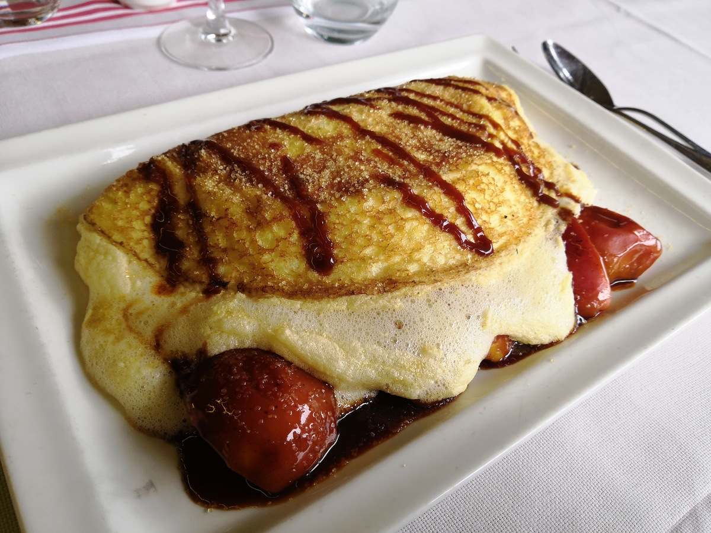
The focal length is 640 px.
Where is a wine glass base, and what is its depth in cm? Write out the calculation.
Pixel: (216, 50)
Edge pixels: (159, 43), (271, 46)
Size in the image = √((271 - 159)² + (46 - 43)²) = 112 px
Physical size ≈ 6.7 cm
Depth = focal length · physical size / size in the image = 640 · 6.7 / 112 = 38.3 cm
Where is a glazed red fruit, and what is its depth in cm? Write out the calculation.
Pixel: (262, 416)
Edge pixels: (193, 372), (323, 454)
Size in the image = √((323 - 193)² + (454 - 372)²) = 154 px
Physical size ≈ 4.9 cm
Depth = focal length · physical size / size in the image = 640 · 4.9 / 154 = 20.4 cm
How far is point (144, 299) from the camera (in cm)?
23.1
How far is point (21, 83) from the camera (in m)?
0.326
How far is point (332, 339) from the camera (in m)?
0.225
